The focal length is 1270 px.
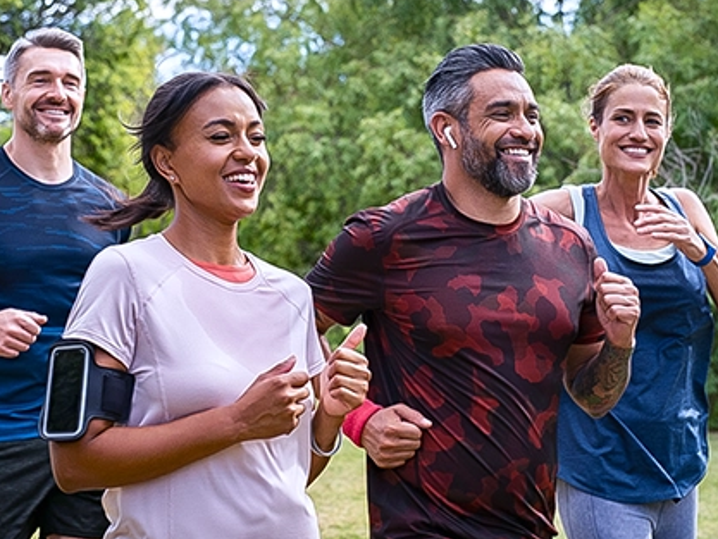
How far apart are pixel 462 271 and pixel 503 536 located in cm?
63

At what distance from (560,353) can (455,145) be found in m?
0.58

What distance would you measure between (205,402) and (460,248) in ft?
2.82

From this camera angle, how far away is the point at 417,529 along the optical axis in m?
2.94

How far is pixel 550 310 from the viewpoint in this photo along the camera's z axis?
3.04 m

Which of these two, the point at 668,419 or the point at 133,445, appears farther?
the point at 668,419

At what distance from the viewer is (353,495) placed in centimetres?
1051

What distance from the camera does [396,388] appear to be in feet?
10.1

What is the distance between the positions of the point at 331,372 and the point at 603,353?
0.84 metres

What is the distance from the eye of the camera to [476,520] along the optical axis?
2932mm

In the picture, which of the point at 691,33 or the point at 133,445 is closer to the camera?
the point at 133,445

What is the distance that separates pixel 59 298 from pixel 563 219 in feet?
5.62

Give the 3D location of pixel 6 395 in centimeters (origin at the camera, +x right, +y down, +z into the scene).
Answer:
(-114, 41, 409)

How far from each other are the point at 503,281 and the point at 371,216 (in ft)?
1.26

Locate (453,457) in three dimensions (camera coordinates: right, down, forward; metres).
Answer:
(0.22, 0.43, 2.93)

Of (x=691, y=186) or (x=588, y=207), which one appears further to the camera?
(x=691, y=186)

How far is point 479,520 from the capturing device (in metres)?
2.93

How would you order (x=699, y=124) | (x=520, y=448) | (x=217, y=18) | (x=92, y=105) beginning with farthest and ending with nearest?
(x=92, y=105)
(x=217, y=18)
(x=699, y=124)
(x=520, y=448)

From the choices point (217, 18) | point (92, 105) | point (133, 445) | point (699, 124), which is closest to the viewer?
point (133, 445)

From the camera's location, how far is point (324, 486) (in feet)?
35.8

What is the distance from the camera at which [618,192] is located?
3.89m

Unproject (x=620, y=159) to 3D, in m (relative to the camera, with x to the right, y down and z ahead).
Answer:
(0.79, -0.33, 3.83)

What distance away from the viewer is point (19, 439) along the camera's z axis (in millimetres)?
4098
